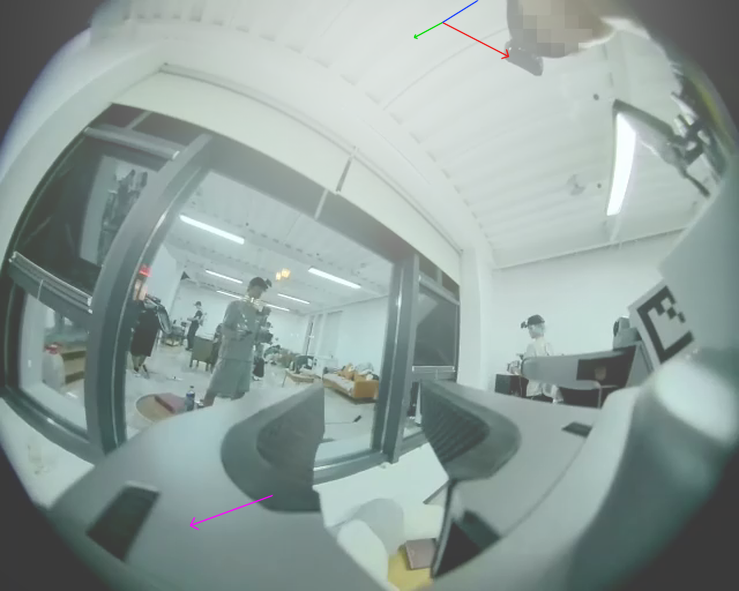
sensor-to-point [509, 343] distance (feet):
6.9
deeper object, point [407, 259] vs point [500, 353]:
point [500, 353]
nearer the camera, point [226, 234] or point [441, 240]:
point [441, 240]
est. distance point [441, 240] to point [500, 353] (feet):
6.2
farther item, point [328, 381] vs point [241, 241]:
point [328, 381]
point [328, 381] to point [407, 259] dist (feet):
13.7
